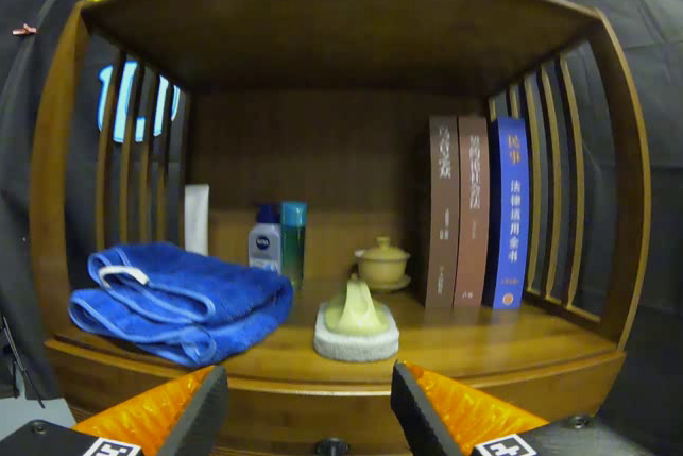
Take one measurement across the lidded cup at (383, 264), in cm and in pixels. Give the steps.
Physical span ≈ 7.5 cm
Edges: (355, 264), (407, 264)
Span in the image = 407 − 355 = 52 px
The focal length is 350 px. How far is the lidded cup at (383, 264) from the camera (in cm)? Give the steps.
Depth = focal length × physical span ÷ span in the image = 350 × 7.5 ÷ 52 = 50.5 cm
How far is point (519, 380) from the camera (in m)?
0.21
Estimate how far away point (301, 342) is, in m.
0.30
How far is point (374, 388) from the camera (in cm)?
22.1
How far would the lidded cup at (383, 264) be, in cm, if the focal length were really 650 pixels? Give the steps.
Depth = focal length × physical span ÷ span in the image = 650 × 7.5 ÷ 52 = 93.8 cm
